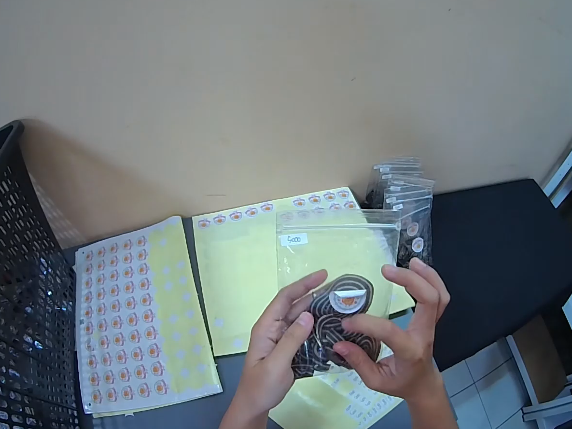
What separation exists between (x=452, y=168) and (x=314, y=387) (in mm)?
614

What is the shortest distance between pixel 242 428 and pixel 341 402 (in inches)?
8.33

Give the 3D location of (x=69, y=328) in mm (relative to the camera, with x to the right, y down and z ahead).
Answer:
(-389, 191, 396)

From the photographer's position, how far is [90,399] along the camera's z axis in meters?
0.327

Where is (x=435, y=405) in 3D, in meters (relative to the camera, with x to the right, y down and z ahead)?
(0.145, 0.185, 0.220)

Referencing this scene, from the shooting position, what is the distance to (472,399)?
1035 mm

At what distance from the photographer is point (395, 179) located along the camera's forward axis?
563mm

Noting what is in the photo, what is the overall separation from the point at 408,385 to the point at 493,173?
779 mm

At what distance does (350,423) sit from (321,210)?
388 mm

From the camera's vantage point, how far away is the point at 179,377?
37.1 centimetres

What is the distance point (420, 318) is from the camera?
0.198 m

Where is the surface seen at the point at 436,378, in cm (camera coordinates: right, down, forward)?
(14.1, 15.4, 22.3)

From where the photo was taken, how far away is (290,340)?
0.210 meters

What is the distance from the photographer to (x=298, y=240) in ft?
0.721

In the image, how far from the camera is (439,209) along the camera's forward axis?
740 mm

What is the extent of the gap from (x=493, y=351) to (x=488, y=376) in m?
0.140

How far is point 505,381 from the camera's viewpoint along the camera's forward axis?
41.42 inches
